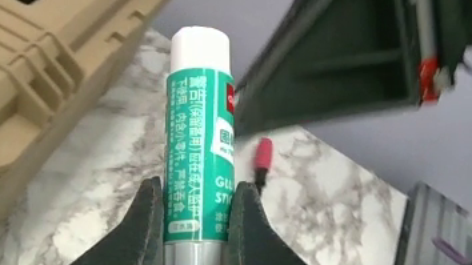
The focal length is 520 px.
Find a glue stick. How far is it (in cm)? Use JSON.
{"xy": [202, 95], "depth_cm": 14.0}
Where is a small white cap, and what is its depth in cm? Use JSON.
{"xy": [199, 48], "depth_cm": 14.6}
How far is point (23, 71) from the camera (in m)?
0.34
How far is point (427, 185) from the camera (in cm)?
84.0
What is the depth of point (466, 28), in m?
0.24
